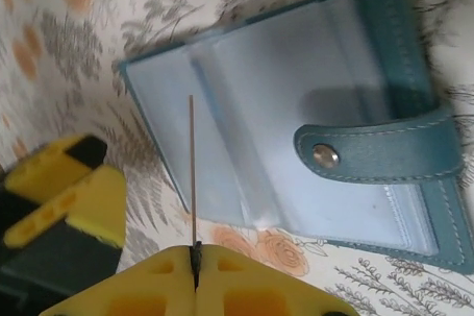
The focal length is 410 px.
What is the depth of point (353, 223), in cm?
15.9
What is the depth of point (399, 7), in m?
0.115
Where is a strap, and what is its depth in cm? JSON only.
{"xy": [407, 150], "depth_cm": 11.9}
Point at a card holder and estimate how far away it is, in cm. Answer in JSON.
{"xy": [366, 178], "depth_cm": 13.0}
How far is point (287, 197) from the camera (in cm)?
17.8
